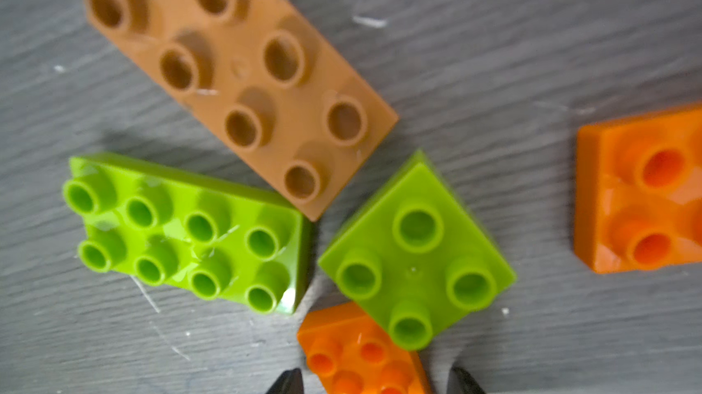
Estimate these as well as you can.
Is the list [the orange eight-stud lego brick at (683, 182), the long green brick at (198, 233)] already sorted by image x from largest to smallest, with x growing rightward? Yes.
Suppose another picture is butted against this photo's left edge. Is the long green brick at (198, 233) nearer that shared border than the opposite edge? Yes.
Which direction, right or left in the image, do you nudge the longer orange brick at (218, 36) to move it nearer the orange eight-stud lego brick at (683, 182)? Right.
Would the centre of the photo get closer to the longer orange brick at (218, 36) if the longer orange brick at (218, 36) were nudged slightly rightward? Yes.
